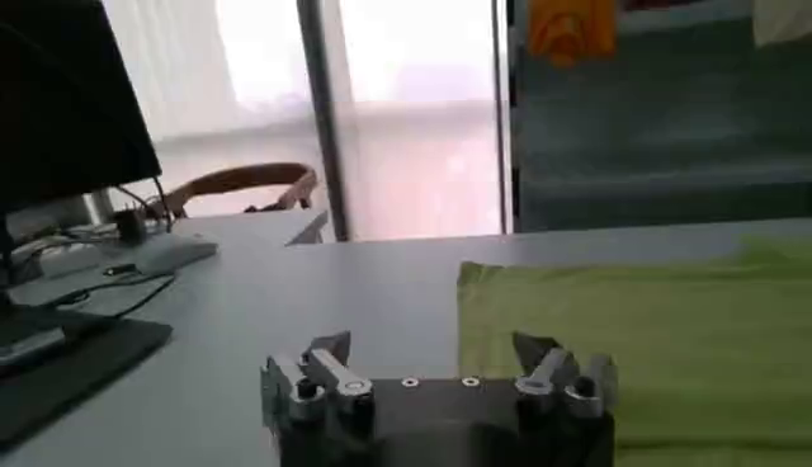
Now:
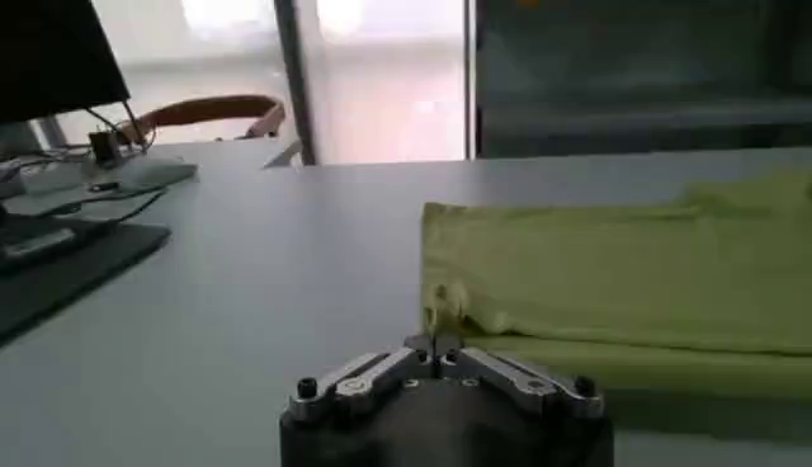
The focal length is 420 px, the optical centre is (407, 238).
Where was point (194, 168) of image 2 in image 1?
[214, 246]
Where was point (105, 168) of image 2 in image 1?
[130, 245]
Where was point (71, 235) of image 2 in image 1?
[62, 336]
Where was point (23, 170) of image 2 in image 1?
[45, 252]
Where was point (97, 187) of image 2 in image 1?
[111, 270]
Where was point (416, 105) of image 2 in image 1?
[449, 168]
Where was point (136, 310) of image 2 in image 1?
[110, 449]
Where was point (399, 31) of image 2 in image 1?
[430, 97]
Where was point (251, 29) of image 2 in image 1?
[287, 100]
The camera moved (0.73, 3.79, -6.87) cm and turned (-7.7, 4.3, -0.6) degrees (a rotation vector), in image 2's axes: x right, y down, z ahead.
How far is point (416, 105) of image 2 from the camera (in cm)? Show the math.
Match in image 1: (449, 168)
Lens distortion: small
With the camera's turn undone = (449, 168) rotated by (7.7, -4.3, 0.6) degrees = (419, 109)
Disparity in y = 109 - 105 = 4 px, too small to triangulate
Depth: about 167.9 cm
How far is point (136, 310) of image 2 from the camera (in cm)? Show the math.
Match in image 1: (110, 449)
Lens distortion: small
With the camera's turn undone = (110, 449) rotated by (7.7, -4.3, 0.6) degrees = (77, 389)
Disparity in y = 389 - 310 = 79 px
Pixels from centre = 389 - 238 = 151 px
Depth = (focal length * move down - pixels from centre * move ahead) / disparity = (420 * 3.79 - 151 * (-6.87)) / 79 = (1591.8 - (-1037.37)) / 79 = 2629.17 / 79 = 33.3 cm
